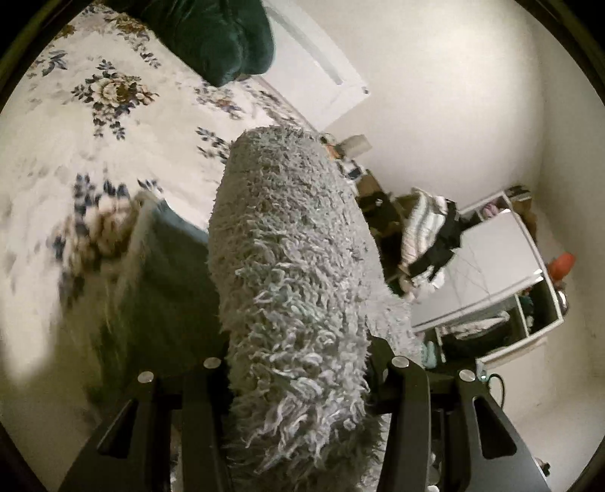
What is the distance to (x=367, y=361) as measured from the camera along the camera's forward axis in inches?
3.21

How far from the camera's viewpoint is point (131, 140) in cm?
27.5

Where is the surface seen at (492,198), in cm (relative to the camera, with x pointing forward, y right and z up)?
(215.9, 237.6, 74.3)

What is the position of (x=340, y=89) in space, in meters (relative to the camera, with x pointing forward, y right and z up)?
(1.187, 0.230, 1.056)

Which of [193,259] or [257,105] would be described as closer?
[193,259]

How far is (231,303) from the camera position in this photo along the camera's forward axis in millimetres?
83

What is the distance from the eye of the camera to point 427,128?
4.820 ft

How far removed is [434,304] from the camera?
228.0cm

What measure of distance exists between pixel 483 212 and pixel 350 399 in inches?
125.24

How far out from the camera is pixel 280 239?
9.0 centimetres

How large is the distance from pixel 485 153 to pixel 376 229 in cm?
149.0

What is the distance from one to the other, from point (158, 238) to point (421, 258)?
1.68m

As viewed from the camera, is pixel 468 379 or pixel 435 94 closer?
pixel 468 379

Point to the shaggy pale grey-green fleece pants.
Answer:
(292,272)

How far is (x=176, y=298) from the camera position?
0.645 ft

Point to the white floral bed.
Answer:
(114, 124)

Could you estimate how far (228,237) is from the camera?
0.316 feet

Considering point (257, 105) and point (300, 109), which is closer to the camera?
point (257, 105)
